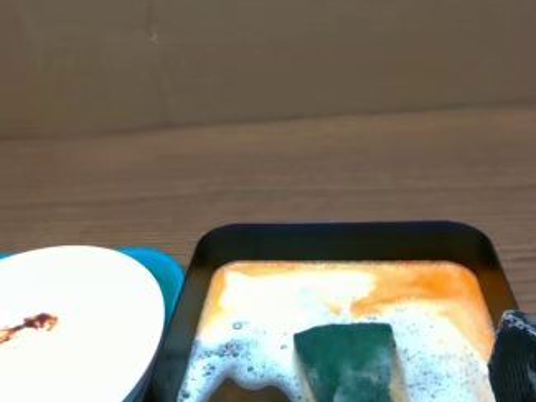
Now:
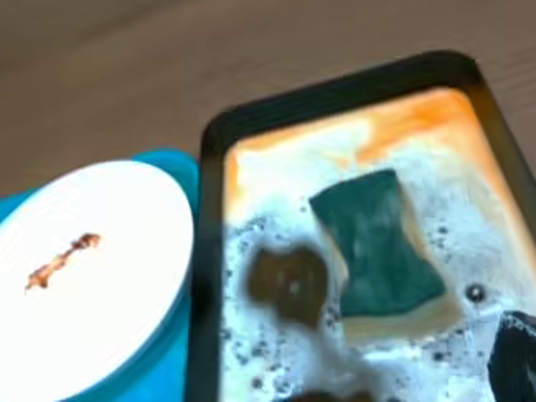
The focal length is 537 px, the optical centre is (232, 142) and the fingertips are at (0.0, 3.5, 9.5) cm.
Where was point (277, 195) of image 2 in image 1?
[260, 325]
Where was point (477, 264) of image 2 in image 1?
out of view
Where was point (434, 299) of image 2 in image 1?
out of view
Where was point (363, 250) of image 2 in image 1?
[344, 401]
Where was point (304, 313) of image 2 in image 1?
out of view
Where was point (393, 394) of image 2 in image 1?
out of view
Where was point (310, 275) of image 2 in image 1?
out of view
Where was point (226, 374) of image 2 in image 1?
out of view
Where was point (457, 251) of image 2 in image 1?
out of view
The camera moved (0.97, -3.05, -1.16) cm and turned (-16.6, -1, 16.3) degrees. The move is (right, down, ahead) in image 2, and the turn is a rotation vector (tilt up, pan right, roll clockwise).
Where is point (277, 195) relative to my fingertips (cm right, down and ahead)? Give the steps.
Same point in image 1: (260, 325)
Lens distortion: small
With the camera's turn undone = (260, 325) rotated by (16.6, 1, -16.3) degrees = (294, 149)
Parallax in y = 149 − 195 = -46 px
Pixels from centre = 149 − 142 = 7 px
Depth = (focal length × move down − pixels from centre × move ahead) / parallax = (537 × (-3.05) − 7 × (-1.16)) / (-46) = (-1637.85 − (-8.12)) / (-46) = -1629.73 / (-46) = 35.4 cm
Right of the camera = (x − centre x) × depth / focal length = (277 − 232) × 35.4 / 537 = 3.0 cm
Down from the camera = (y − centre y) × depth / focal length = (195 − 142) × 35.4 / 537 = 3.5 cm
Offset = (right, down, depth) − fingertips = (3.0, 3.5, 35.4) − (0.0, 3.5, 9.5) = (3.0, 0.0, 25.9) cm
Would closing now pinch that exact spot? no
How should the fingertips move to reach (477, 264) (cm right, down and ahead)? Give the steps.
Same point in image 1: out of view, so can't triangulate
Estimated depth ≈ 27.9 cm
Right of the camera = (x − centre x) × depth / focal length = (477 − 232) × 27.9 / 537 = 12.7 cm
Down from the camera = (y − centre y) × depth / focal length = (264 − 142) × 27.9 / 537 = 6.3 cm
Offset = (right, down, depth) − fingertips = (12.7, 6.3, 27.9) − (0.0, 3.5, 9.5) = (12.7, 2.8, 18.4) cm
Would closing now pinch that exact spot? no
